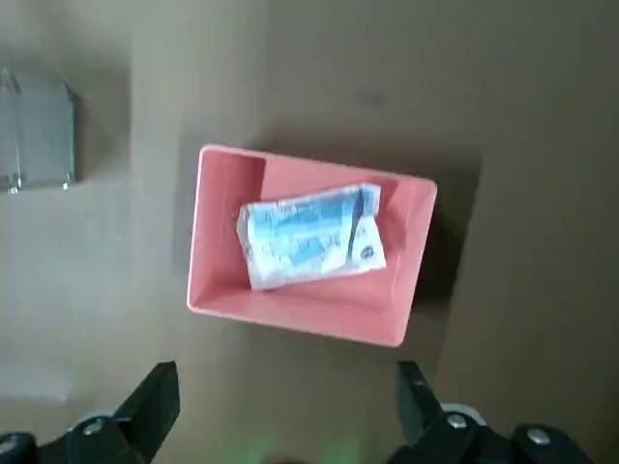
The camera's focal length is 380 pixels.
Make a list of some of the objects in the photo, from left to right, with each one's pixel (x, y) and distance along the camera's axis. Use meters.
1. clear plastic container: [37, 114]; 0.560 m
2. blue white plastic packet: [334, 232]; 0.585 m
3. pink plastic bin: [370, 307]; 0.631 m

